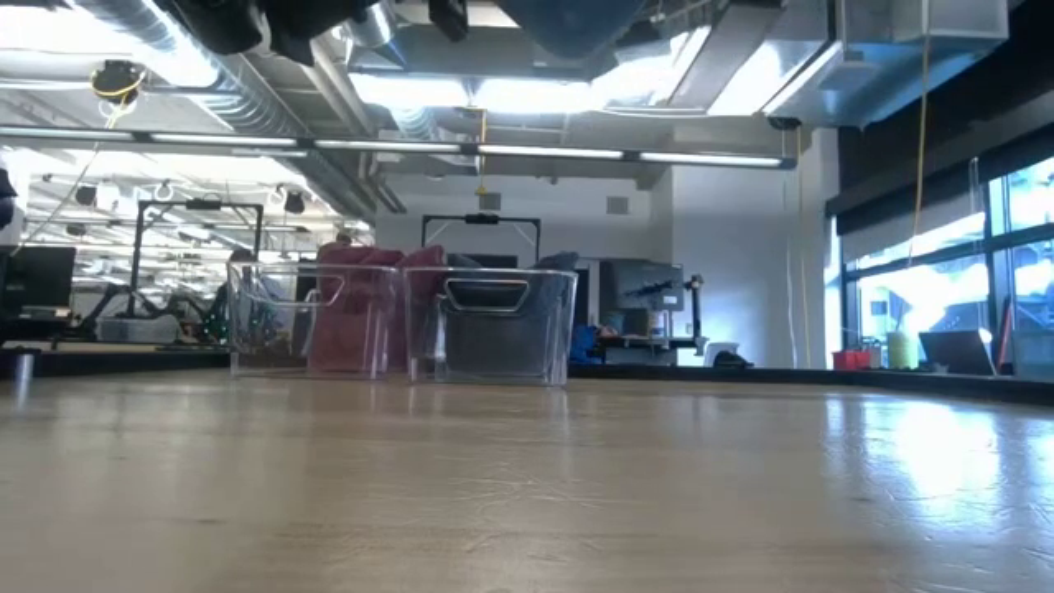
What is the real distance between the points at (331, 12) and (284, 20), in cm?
4.1
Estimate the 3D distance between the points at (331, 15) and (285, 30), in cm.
4.3
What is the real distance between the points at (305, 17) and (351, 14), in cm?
3.8
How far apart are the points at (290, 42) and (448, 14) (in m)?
0.136
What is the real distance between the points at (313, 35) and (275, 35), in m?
0.031
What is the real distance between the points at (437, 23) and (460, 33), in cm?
2.3
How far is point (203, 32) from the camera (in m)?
0.435
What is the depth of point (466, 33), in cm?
47.8
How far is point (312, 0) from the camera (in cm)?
43.2
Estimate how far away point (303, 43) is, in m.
0.471
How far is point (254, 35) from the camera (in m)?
0.462
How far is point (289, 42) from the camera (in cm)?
45.5
